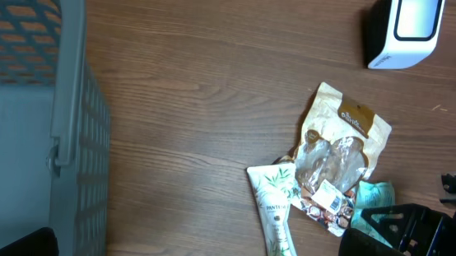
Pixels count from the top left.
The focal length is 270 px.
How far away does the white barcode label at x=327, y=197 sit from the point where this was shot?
441 millimeters
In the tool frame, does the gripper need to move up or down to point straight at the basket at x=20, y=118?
down
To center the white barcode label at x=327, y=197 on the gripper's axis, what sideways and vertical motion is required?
right: 221 millimeters, then down: 195 millimeters
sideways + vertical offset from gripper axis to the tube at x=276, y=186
right: 134 millimeters, then down: 177 millimeters
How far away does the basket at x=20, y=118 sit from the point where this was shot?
420 millimeters
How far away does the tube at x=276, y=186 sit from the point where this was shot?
438 millimeters
